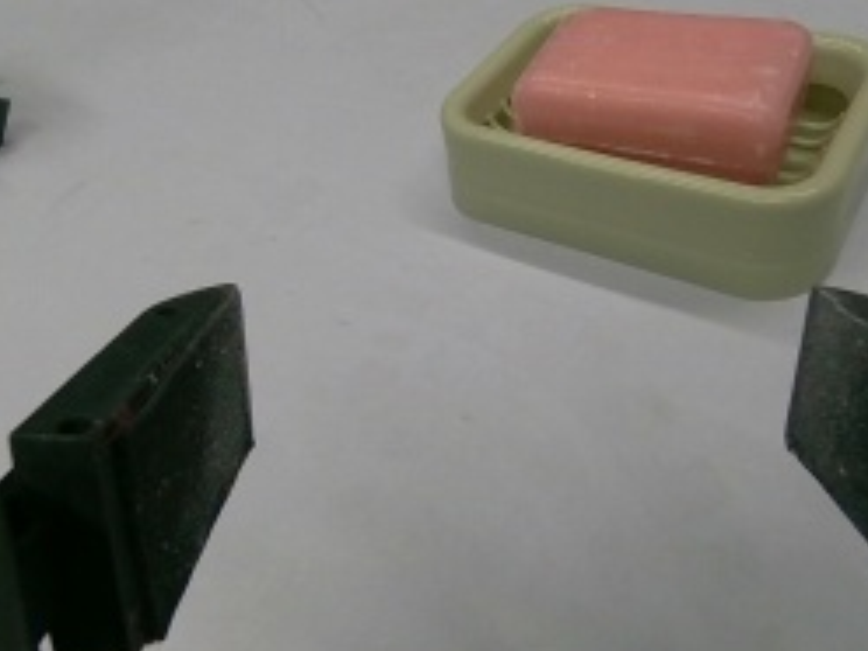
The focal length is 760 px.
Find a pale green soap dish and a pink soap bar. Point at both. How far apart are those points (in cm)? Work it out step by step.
Pale green soap dish: at (743, 239), depth ≈ 19.6 cm
Pink soap bar: at (666, 89), depth ≈ 20.5 cm
Gap across the image ≈ 4.5 cm
Depth gap = 20.5 - 19.6 = 0.9 cm
Straight-line distance = √(gap across the image² + depth gap²) = √(4.5² + 0.9²) = 4.6 cm
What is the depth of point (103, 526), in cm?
6.6
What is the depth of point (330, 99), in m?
0.321
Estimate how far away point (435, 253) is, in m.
0.243
